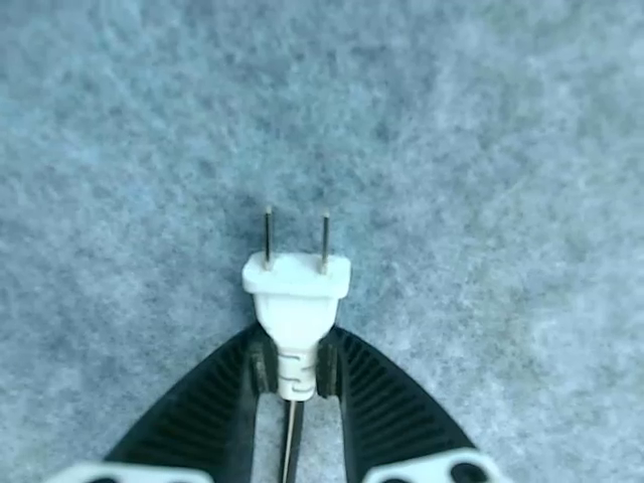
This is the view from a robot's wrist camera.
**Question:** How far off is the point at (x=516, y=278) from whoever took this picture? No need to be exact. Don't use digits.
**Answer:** One hundred millimetres

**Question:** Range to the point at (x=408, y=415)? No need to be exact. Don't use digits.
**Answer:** Eighty-nine millimetres

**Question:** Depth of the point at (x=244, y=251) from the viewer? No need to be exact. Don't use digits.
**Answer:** Ninety-seven millimetres

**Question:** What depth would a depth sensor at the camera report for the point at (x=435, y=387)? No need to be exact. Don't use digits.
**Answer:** One hundred twelve millimetres

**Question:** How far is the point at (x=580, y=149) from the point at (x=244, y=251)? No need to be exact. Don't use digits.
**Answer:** Seventy-one millimetres

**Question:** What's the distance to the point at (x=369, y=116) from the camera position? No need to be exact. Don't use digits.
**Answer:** Eighty-seven millimetres

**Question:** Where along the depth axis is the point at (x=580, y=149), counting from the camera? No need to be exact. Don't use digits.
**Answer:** Ninety millimetres

